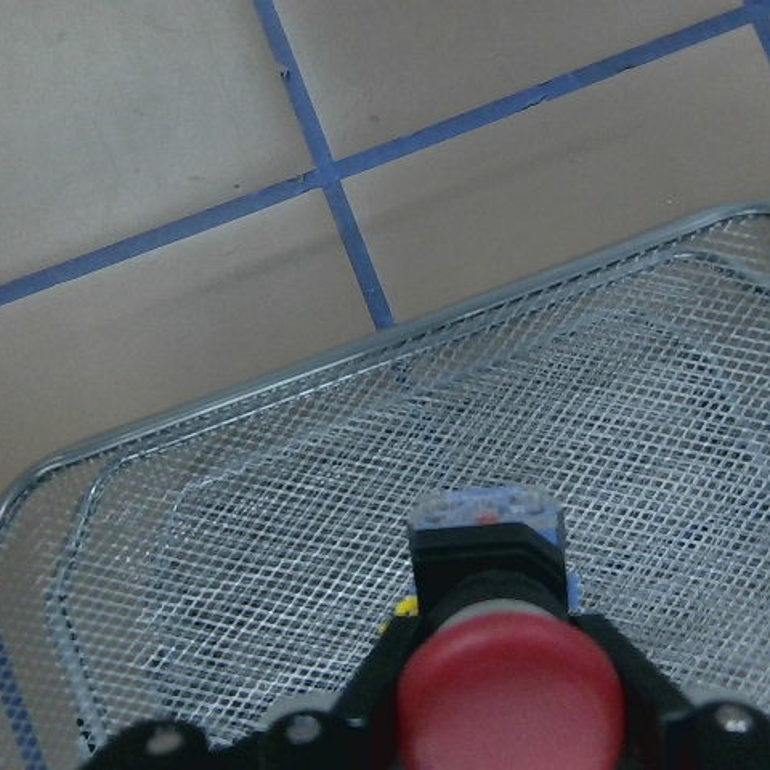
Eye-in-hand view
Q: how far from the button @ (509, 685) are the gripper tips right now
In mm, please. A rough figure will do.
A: ~41 millimetres.
